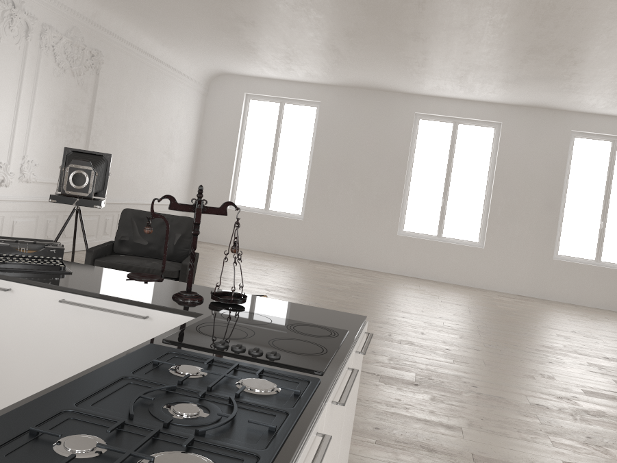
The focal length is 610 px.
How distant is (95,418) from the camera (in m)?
1.24

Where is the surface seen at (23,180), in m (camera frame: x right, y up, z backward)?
(-3.72, 0.67, -7.83)

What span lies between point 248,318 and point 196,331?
36 cm

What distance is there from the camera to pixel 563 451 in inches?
158

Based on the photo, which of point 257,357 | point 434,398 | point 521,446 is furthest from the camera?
point 434,398

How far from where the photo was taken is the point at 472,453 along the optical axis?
3.75 meters

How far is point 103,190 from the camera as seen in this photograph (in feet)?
21.9

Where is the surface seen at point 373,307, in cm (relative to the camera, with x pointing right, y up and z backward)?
(88, -103, -833)

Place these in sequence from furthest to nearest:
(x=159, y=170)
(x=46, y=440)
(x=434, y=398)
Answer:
(x=159, y=170) → (x=434, y=398) → (x=46, y=440)

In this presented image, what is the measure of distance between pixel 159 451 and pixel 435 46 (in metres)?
8.51

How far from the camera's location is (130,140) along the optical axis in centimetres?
1049

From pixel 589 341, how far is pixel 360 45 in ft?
17.6

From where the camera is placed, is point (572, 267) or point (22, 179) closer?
point (22, 179)

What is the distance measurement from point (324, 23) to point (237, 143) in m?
5.52

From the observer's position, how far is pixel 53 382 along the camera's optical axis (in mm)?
2459

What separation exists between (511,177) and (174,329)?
11422 millimetres

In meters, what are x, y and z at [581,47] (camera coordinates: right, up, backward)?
(3.58, 2.41, -7.82)

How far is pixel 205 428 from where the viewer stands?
125 centimetres

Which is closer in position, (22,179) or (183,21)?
(22,179)

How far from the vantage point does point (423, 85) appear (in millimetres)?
11671

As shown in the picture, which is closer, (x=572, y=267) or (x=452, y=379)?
(x=452, y=379)

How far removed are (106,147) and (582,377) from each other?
7.54 m

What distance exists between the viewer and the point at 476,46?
8.44 metres
